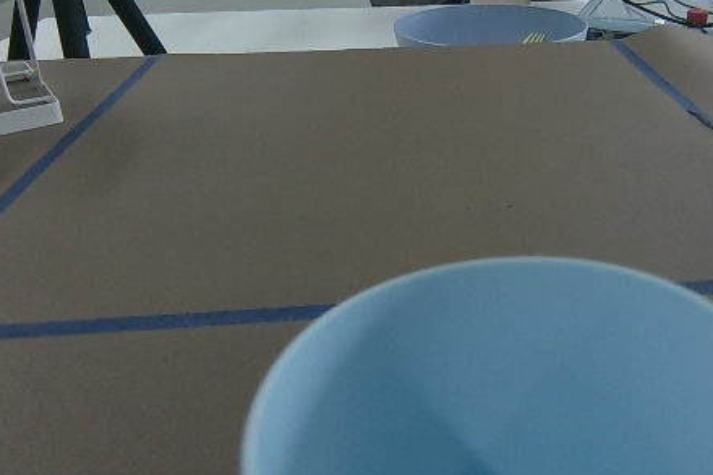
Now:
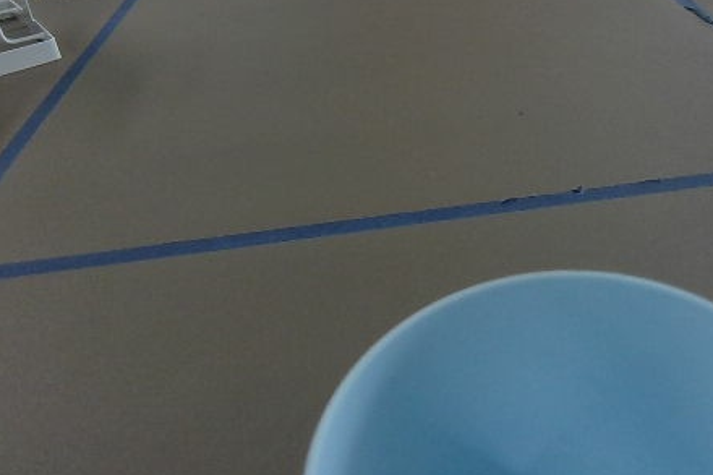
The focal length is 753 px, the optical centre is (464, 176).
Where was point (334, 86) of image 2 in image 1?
[327, 167]
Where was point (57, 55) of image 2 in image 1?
[59, 119]
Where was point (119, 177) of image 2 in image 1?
[95, 244]
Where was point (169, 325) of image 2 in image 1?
[116, 404]
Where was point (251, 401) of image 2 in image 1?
out of view
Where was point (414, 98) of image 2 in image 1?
[405, 183]
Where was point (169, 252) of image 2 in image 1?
[131, 326]
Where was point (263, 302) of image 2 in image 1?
[217, 387]
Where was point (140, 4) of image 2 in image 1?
[151, 74]
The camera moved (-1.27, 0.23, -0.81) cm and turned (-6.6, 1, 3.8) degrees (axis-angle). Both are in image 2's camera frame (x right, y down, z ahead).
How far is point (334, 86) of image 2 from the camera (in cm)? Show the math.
In image 1: (327, 167)
Lens distortion: small
Corrected for the turn = (327, 167) rotated by (6.6, -1, -3.8) degrees = (309, 89)
Shift in x = 309 - 334 = -25 px
Pixels from centre = 309 - 464 = -155 px
Depth = (focal length · move right - pixels from centre · move ahead) / shift = (753 · (-1.27) - (-155) · (-0.81)) / (-25) = (-956.31 - 125.55) / (-25) = -1081.86 / (-25) = 43.3 cm
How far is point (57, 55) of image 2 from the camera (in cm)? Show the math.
In image 1: (59, 119)
Lens distortion: small
Corrected for the turn = (59, 119) rotated by (6.6, -1, -3.8) degrees = (30, 58)
Shift in x = 30 - 57 = -27 px
Pixels from centre = 30 - 464 = -434 px
Depth = (focal length · move right - pixels from centre · move ahead) / shift = (753 · (-1.27) - (-434) · (-0.81)) / (-27) = (-956.31 - 351.54) / (-27) = -1307.85 / (-27) = 48.4 cm
